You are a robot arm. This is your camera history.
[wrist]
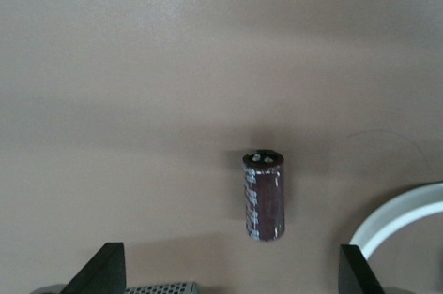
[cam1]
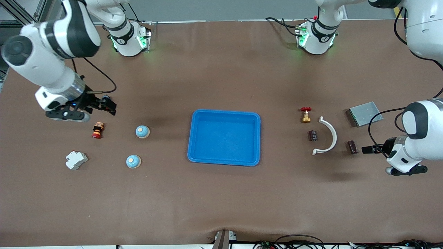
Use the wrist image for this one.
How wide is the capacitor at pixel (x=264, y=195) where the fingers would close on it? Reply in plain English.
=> The capacitor at pixel (x=264, y=195): about 1.1 inches.
